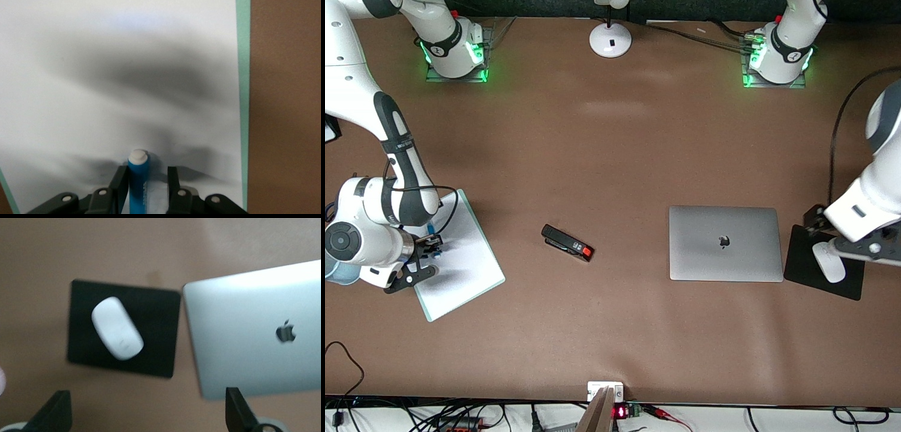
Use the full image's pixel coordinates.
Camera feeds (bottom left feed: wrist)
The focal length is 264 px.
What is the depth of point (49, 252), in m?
0.49
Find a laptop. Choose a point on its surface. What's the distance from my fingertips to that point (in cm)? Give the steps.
Where the fingertips would meet: at (150, 394), depth ≈ 16.4 cm
Laptop: at (285, 332), depth ≈ 43.3 cm
Forward = object depth − fingertip depth = 43.3 − 16.4 = 26.9 cm
Right of the fingertips ≈ 20.8 cm
Down from the fingertips ≈ 0.0 cm
Straight-line distance = √(forward² + right² + down²) = √(26.9² + 20.8² + 0.0²) = 34.0 cm
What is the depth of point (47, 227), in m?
0.48
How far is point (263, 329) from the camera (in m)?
0.44
